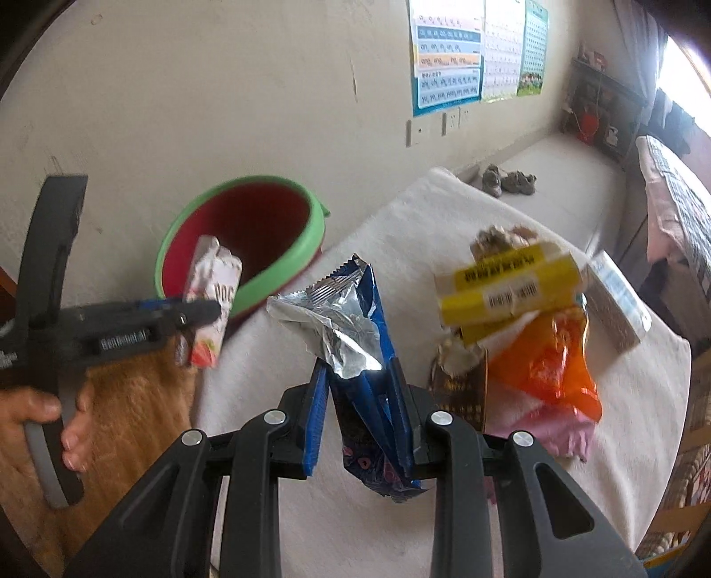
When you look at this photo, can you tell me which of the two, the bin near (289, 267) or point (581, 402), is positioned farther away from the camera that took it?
The bin near (289, 267).
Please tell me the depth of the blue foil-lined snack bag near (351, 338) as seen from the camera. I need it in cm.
11.9cm.
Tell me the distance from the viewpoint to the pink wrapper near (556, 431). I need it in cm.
13.7cm.
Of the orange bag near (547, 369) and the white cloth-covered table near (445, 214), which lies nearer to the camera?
The orange bag.
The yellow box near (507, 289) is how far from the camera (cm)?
17.8cm.
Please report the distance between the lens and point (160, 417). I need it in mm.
164mm.
